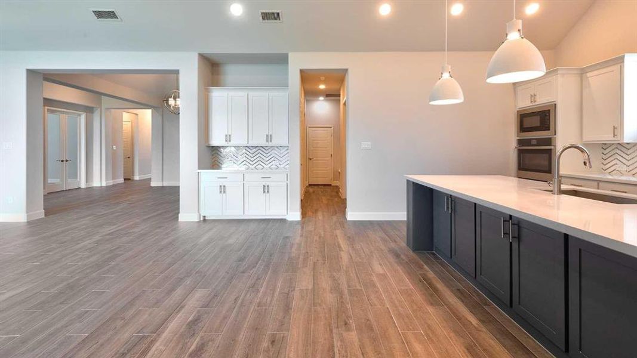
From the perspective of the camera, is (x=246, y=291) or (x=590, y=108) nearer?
(x=246, y=291)

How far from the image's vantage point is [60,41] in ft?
16.7

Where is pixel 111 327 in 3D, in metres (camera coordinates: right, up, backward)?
(-1.30, -0.93, -2.08)

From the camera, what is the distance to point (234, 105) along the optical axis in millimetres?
5770

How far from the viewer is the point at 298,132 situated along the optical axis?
216 inches

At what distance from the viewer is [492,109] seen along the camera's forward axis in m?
5.44

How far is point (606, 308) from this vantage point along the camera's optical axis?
1405 mm

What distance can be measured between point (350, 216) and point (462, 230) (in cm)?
279

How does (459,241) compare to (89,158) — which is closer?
(459,241)

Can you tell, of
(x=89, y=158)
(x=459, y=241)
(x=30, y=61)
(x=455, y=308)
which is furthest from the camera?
(x=89, y=158)

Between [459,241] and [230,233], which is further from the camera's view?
[230,233]

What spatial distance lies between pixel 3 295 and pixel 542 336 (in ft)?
12.3

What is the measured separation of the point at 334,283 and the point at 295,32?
3784 millimetres

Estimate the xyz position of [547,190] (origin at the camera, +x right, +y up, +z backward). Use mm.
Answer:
(1715, -83, -2486)

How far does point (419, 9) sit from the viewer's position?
4613 mm

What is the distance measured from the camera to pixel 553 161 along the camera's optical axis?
446cm

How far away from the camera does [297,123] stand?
5504 mm

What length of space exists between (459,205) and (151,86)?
33.3 ft

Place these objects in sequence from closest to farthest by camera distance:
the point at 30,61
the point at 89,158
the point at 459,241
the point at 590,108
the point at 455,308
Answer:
the point at 455,308 → the point at 459,241 → the point at 590,108 → the point at 30,61 → the point at 89,158

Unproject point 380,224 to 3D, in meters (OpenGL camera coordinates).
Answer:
(0.97, -0.72, -5.20)

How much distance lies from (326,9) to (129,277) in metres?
4.03

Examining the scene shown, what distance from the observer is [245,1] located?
14.6ft

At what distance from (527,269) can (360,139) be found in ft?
12.4
